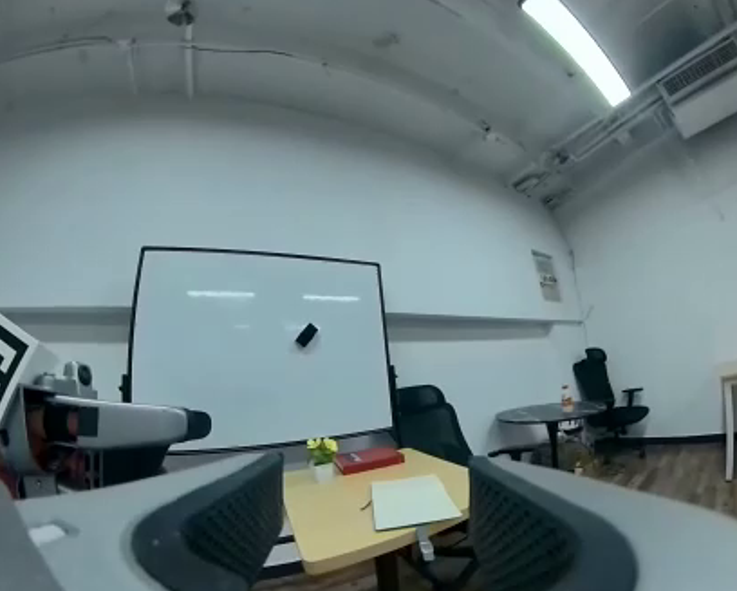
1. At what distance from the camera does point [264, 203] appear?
1.56 m
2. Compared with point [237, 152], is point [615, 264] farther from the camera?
yes
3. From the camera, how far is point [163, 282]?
1.06 m
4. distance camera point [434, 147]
2.43 m
